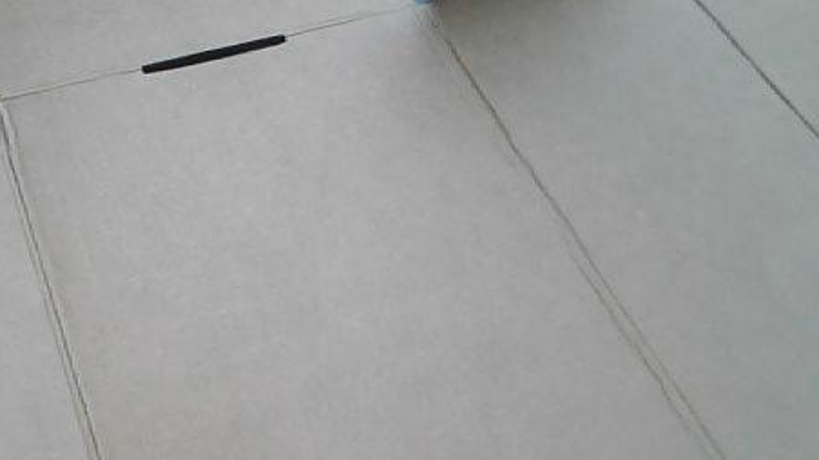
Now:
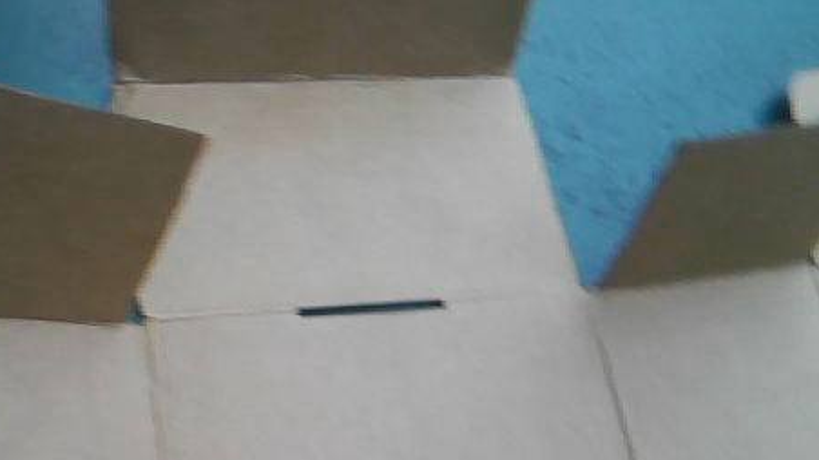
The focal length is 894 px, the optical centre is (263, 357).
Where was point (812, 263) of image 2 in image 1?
out of view
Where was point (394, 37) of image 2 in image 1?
out of view
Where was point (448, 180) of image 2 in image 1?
out of view
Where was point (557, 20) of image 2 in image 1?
out of view
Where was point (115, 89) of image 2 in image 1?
out of view
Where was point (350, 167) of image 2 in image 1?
out of view
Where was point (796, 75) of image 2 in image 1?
out of view
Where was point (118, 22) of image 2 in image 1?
out of view
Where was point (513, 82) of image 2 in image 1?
out of view
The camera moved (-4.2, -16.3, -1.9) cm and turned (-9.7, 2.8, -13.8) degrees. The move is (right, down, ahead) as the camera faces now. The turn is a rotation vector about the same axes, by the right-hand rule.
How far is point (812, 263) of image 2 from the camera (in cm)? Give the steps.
Same point in image 1: out of view, so can't triangulate
Depth ≈ 38.7 cm
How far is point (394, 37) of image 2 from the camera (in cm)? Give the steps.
Same point in image 1: out of view, so can't triangulate
Depth ≈ 37.4 cm
